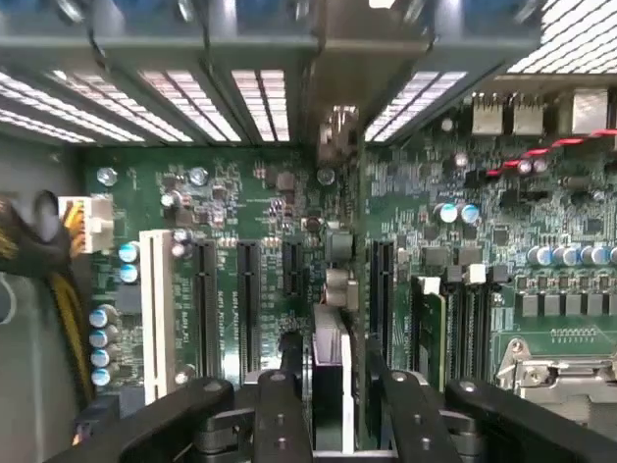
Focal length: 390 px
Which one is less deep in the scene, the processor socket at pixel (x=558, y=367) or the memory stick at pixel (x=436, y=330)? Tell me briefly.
Closer: the memory stick

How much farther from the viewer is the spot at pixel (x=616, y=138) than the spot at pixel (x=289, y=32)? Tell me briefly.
Depth difference is 3.3 in.

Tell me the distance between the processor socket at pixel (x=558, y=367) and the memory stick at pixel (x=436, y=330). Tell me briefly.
approx 3.0 in

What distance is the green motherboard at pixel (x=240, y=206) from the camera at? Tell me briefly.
Its depth is about 7.0 in.

